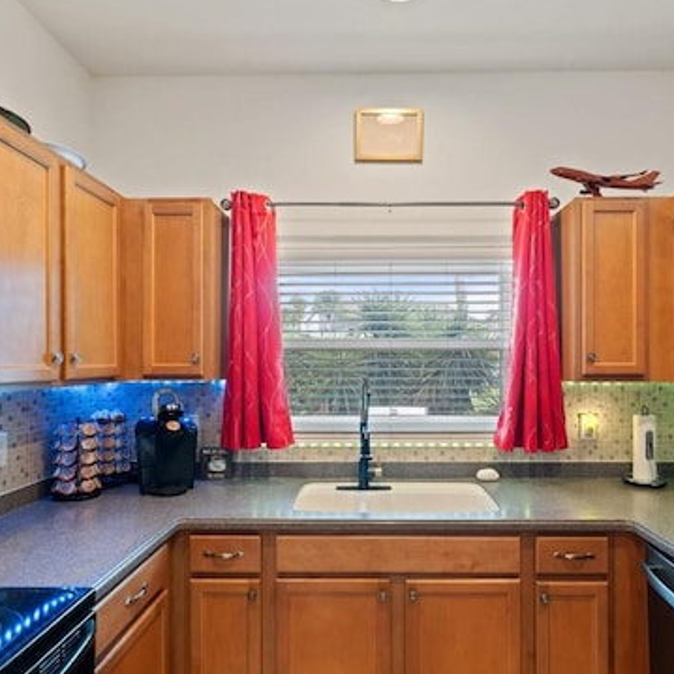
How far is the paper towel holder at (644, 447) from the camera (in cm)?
229.3
